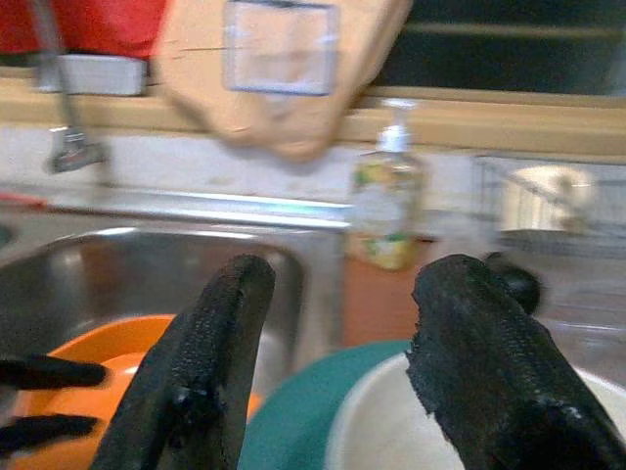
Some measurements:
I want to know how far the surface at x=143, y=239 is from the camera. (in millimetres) 517 mm
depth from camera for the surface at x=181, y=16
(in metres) 0.501 m
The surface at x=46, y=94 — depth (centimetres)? 58.8 cm
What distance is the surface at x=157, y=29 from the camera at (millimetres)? 534 mm
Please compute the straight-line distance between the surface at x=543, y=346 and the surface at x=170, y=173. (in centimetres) 58.3 cm
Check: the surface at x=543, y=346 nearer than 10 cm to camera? Yes
